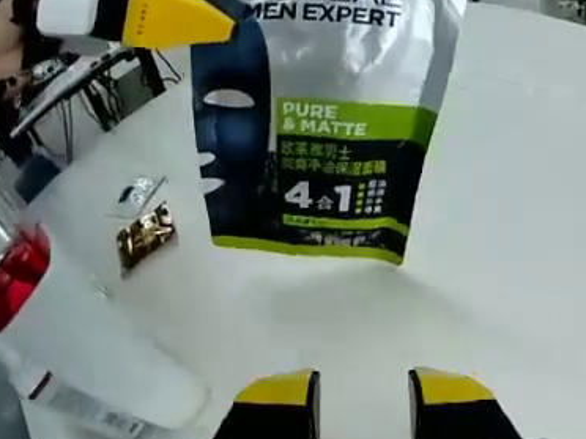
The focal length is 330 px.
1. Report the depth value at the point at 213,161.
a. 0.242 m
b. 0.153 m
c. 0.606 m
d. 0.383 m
b
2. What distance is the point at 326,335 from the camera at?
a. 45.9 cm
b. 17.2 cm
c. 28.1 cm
b
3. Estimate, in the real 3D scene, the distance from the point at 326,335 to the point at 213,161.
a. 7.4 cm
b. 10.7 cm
b
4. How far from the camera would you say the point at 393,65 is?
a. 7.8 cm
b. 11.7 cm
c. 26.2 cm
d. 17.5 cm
b
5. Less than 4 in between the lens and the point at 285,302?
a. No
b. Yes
a
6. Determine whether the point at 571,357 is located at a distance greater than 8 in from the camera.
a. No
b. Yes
a
